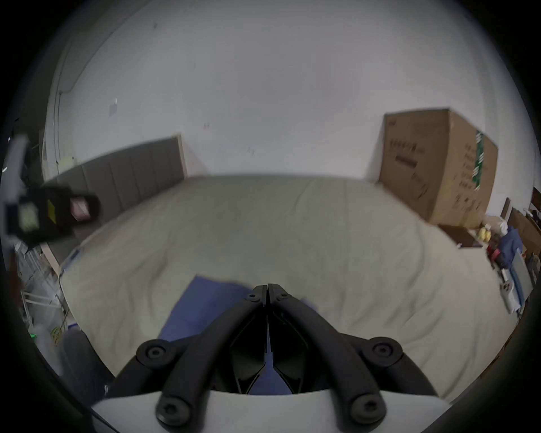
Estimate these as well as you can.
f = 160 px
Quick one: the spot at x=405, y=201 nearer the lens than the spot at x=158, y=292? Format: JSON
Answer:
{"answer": false}
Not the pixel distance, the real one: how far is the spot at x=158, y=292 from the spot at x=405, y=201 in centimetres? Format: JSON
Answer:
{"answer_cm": 102.7}
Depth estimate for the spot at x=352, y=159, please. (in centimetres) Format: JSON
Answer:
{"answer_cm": 94.2}
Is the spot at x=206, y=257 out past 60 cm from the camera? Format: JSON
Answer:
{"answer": false}
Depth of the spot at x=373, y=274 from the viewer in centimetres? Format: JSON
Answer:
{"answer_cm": 29.1}
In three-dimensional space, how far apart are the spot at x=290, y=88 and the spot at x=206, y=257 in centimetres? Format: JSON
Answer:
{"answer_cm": 104.2}
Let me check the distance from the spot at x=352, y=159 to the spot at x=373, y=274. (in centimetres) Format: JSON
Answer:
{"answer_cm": 88.4}
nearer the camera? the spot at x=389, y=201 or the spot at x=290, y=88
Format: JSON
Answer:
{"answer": "spot at x=389, y=201"}
